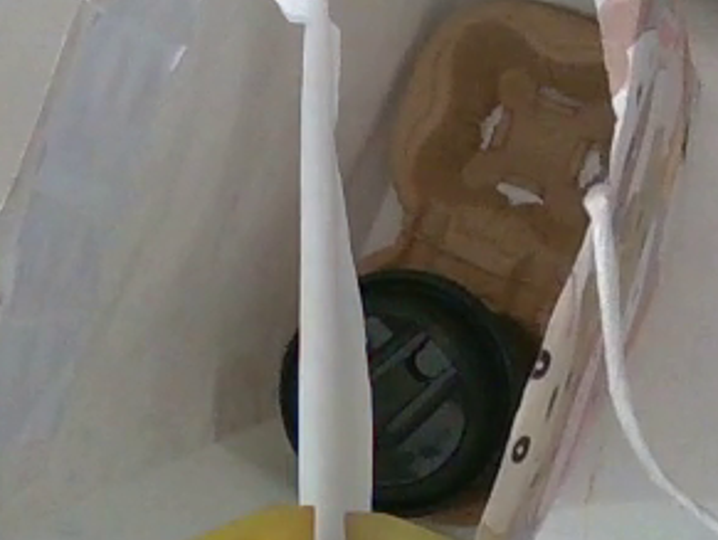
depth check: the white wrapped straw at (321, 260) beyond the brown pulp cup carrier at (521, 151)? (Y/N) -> N.
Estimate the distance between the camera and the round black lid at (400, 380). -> Around 0.34 m.
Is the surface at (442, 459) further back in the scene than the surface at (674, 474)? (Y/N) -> N.
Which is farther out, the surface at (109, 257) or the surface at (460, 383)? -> The surface at (460, 383) is more distant.
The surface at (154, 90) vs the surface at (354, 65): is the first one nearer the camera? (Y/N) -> Y.
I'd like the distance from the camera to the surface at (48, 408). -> The surface at (48, 408) sits about 0.26 m away.
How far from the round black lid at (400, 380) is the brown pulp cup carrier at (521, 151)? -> Close to 0.14 m.
